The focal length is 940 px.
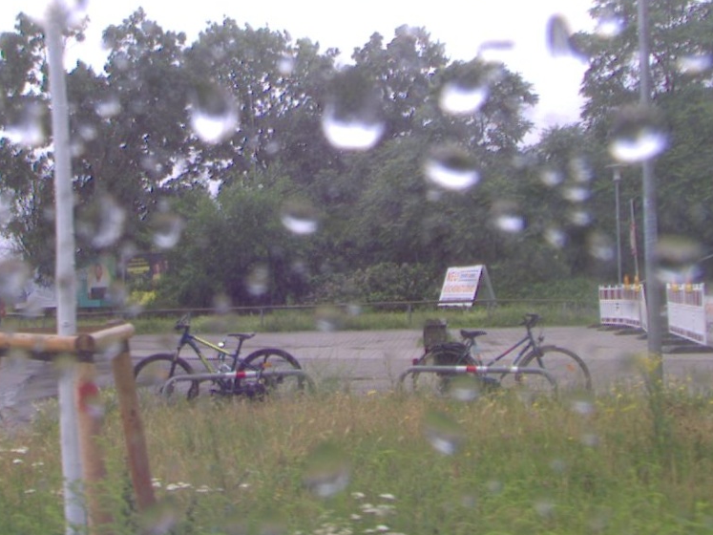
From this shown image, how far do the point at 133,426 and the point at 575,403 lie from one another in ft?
20.2

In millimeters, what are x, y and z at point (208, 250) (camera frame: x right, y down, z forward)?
(-7095, -743, 44203)

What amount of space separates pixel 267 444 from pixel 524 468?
1.91 meters

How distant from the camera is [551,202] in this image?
44.2m

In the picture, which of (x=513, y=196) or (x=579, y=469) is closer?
(x=579, y=469)

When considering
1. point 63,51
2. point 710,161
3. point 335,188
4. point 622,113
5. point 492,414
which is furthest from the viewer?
point 335,188

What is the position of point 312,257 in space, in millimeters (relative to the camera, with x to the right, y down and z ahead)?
(-2110, -448, 43341)

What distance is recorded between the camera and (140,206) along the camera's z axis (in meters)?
56.3

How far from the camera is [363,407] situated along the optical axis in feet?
26.6

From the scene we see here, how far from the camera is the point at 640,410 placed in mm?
7149

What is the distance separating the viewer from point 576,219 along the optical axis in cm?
4269

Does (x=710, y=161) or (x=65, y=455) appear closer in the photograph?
(x=65, y=455)

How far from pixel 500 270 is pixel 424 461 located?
3431 centimetres

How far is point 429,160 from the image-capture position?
44.9 meters

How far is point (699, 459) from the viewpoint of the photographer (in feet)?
20.5

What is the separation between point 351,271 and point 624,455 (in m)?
37.2

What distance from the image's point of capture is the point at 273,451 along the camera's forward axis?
21.5 feet

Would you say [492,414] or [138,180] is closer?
[492,414]

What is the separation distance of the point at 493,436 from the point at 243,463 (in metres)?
1.75

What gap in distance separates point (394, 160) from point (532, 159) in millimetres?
9726

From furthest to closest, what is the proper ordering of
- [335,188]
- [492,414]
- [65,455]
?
[335,188]
[492,414]
[65,455]

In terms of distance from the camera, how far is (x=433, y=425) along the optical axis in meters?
6.95

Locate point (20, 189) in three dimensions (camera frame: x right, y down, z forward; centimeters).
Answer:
(-1889, -425, 5123)
